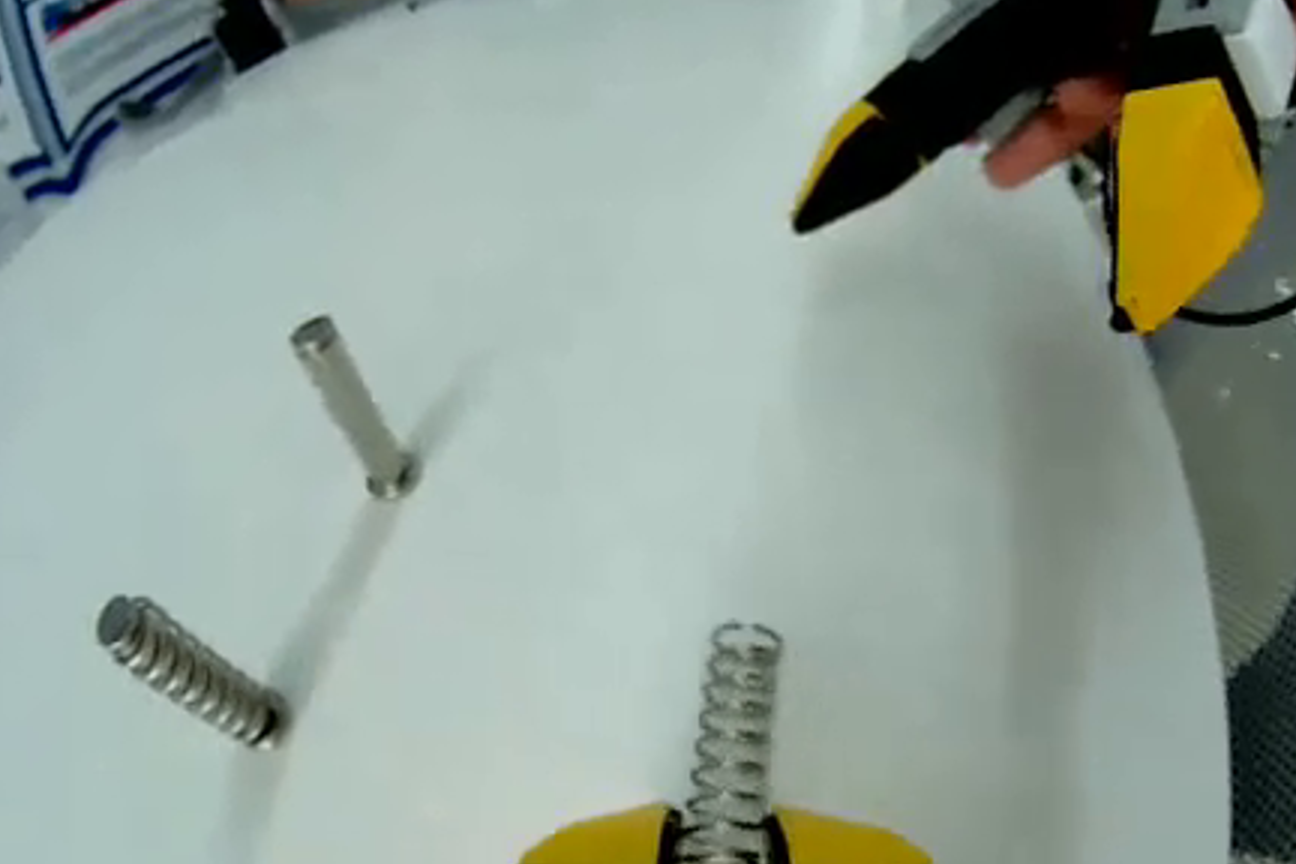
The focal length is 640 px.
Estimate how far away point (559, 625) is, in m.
0.14
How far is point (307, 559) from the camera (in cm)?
15.2
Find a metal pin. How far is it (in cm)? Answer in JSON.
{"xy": [388, 466], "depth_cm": 15.7}
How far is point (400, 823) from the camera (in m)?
0.12
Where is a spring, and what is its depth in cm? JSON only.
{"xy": [730, 805], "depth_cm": 11.7}
